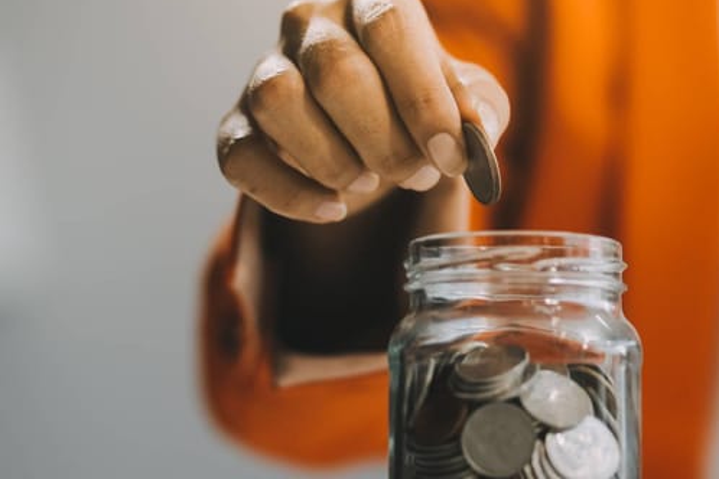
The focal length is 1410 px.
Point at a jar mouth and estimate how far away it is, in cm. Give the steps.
Location: (516, 258)
Edges: (406, 258), (622, 261)
Apparent size = √((622 − 406)² + (261 − 258)²) = 216 px
Actual size ≈ 6.7 cm
Distance from the camera = focal length × actual size ÷ apparent size = 1410 × 6.7 ÷ 216 = 43.7 cm
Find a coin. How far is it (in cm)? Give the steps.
Location: (481, 165)
Edges: (471, 123), (490, 204)
Apparent size = √((490 − 471)² + (204 − 123)²) = 83 px
Actual size ≈ 2.4 cm
Distance from the camera = focal length × actual size ÷ apparent size = 1410 × 2.4 ÷ 83 = 40.8 cm
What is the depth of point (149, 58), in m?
0.474
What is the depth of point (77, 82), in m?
0.471
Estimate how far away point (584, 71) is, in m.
0.567
